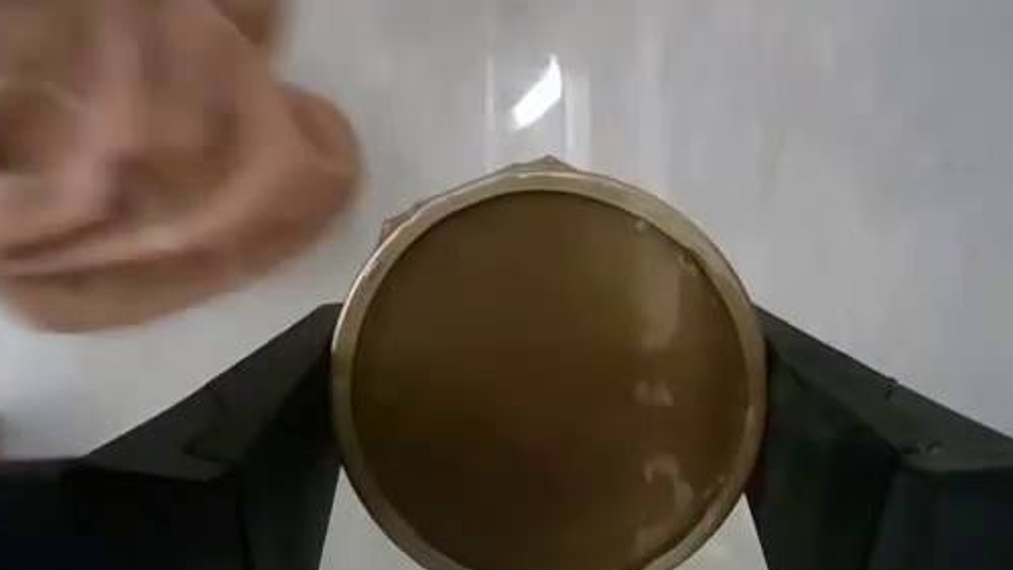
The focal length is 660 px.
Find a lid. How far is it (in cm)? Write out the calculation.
Position in the image: (551, 347)
Opposite edges: (333, 372), (764, 372)
Size in pixels = 764 − 333 = 431 px
True size ≈ 5.5 cm
Depth = focal length × true size ÷ size in pixels = 660 × 5.5 ÷ 431 = 8.4 cm
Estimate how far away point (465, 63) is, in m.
0.290
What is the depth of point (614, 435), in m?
0.091
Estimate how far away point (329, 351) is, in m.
0.087
